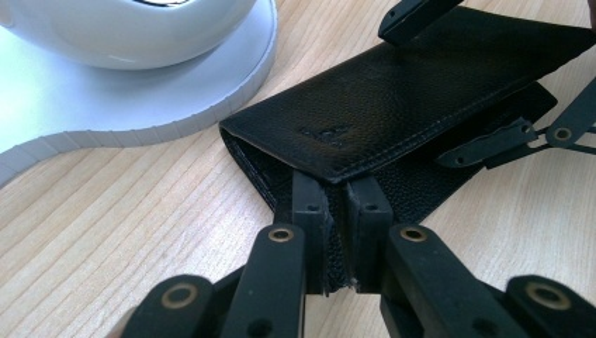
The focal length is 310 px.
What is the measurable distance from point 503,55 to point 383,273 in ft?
0.385

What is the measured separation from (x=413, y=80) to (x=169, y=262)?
133mm

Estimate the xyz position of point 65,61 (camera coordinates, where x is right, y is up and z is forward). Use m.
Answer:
(-0.125, 0.058, 0.163)

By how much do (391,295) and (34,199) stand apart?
163 mm

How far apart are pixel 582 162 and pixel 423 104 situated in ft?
0.506

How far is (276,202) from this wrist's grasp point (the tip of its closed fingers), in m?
0.025

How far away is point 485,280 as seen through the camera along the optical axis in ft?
0.483

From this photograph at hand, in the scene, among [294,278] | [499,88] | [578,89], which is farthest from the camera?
[578,89]

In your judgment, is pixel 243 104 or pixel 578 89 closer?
pixel 243 104

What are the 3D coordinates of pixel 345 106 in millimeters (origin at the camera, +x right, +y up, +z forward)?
(19, 24, 118)

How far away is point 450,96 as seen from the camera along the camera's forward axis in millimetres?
107

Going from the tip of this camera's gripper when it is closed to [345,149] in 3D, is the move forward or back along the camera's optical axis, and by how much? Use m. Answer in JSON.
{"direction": "back", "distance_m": 0.020}

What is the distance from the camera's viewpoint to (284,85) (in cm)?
18.7

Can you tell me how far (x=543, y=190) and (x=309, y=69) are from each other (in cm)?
15.5

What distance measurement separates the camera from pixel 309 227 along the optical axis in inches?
2.87

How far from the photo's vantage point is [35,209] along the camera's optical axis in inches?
5.51

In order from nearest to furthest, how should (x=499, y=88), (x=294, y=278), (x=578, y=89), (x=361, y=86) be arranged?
1. (x=294, y=278)
2. (x=499, y=88)
3. (x=361, y=86)
4. (x=578, y=89)

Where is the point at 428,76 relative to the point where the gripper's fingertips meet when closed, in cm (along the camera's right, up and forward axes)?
(4.5, 4.5, 1.6)

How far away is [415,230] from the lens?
0.069m

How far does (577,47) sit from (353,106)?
0.319 ft

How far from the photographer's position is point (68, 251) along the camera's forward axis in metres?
0.134

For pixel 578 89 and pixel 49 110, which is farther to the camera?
pixel 578 89

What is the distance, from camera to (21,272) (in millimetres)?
128

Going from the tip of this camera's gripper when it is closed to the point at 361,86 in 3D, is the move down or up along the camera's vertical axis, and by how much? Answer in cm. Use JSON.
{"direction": "up", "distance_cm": 4.2}

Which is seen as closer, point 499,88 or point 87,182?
point 499,88

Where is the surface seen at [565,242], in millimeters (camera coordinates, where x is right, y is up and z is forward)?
(143, -40, 161)

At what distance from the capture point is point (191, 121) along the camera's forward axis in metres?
0.159
